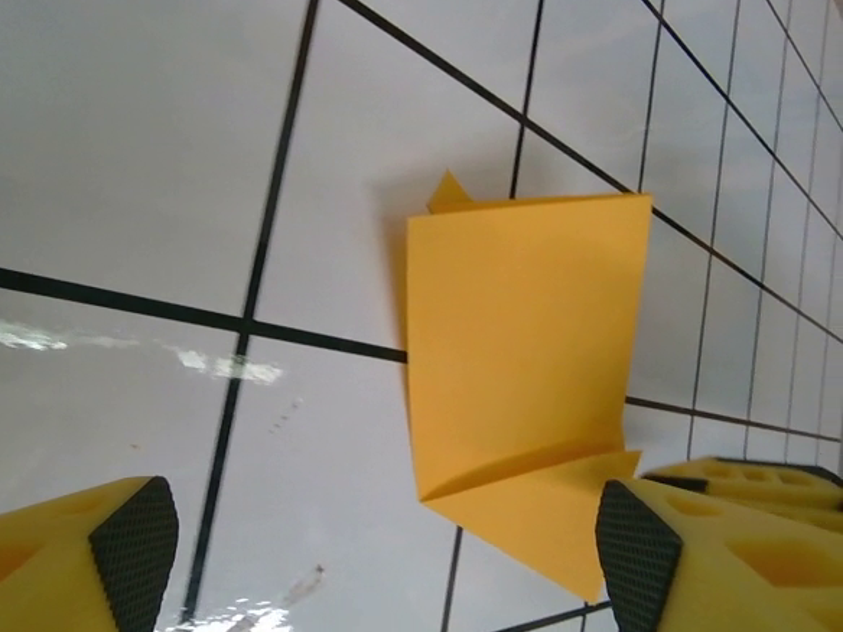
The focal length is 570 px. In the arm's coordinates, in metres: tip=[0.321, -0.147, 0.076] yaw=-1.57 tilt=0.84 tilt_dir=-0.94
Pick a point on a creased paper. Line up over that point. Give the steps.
Creased paper: at (518, 336)
Where the gripper would land: (206, 431)
Error right in the picture ≈ 0.109 m
Error up in the picture ≈ 0.018 m
Picture right, in the arm's axes = (cos(yaw), sin(yaw)) = (cos(-1.57), sin(-1.57)) = (0.001, -1.000)
Picture up, in the arm's axes = (-sin(yaw), cos(yaw)) = (1.000, 0.001)
Move = error right × picture right + error up × picture up = 0.109 × (0.001, -1.000) + 0.018 × (1.000, 0.001) = (0.018, -0.109) m
New position = tip + move = (0.321, -0.147) + (0.018, -0.109) = (0.339, -0.256) m
Distance to move = √(0.018² + (-0.109)²) = 0.110 m
Lined up before the move (within 0.02 m)? 0.110 ≥ 0.02, so no
